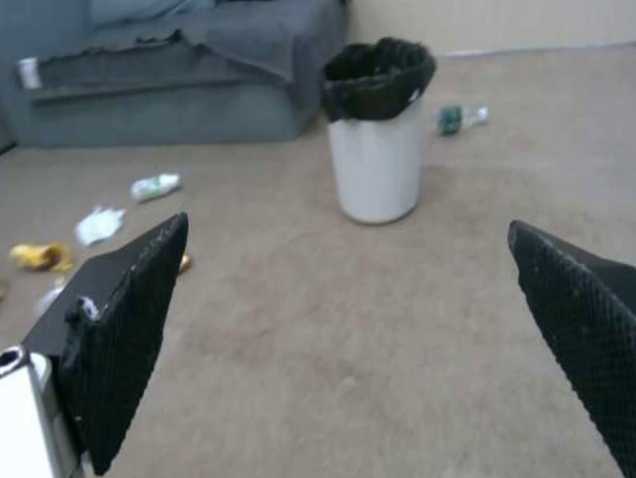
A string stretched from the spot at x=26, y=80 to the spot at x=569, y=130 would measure 6.4 ft.
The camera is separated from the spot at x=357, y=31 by 6.0 ft.
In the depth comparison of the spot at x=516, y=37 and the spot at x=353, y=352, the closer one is the spot at x=353, y=352.
